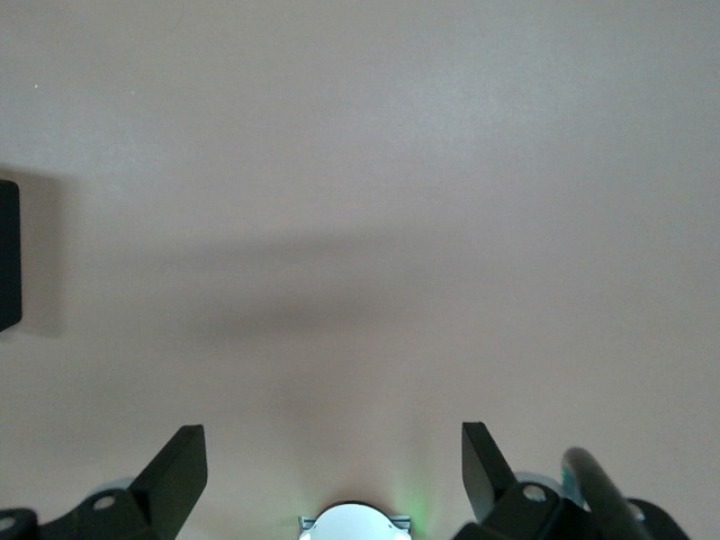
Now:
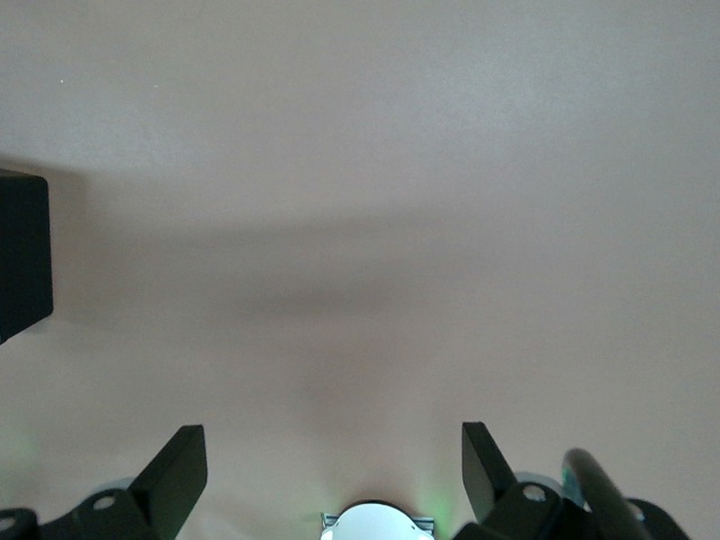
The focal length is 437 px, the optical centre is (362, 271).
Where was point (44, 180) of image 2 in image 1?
[15, 185]
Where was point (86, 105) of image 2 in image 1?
[60, 110]
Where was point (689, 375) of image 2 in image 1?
[645, 367]
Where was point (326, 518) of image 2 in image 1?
[304, 521]
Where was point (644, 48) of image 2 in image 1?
[595, 64]
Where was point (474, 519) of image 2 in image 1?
on the gripper
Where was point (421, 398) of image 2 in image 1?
[396, 398]
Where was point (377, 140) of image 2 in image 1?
[351, 146]
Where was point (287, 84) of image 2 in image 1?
[263, 93]
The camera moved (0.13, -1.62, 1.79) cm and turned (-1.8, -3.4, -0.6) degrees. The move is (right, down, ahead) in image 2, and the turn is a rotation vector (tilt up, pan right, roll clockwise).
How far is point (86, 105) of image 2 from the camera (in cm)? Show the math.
Match in image 1: (60, 110)
Lens distortion: small
With the camera's turn undone = (60, 110) rotated by (1.8, 3.4, 0.6) degrees = (95, 98)
Shift in x = 95 − 86 = 9 px, too small to triangulate
Estimated depth ≈ 59.6 cm
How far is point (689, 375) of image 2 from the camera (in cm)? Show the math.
Match in image 1: (645, 367)
Lens distortion: small
With the camera's turn undone = (645, 367) rotated by (1.8, 3.4, 0.6) degrees = (680, 360)
Shift in y = 360 − 375 = -15 px
Pixels from centre = 360 − 271 = 89 px
Depth = (focal length × move down − pixels from centre × move ahead) / shift = (437 × (-1.62) − 89 × 1.79) / (-15) = (-707.94 − 159.31) / (-15) = -867.25 / (-15) = 57.8 cm
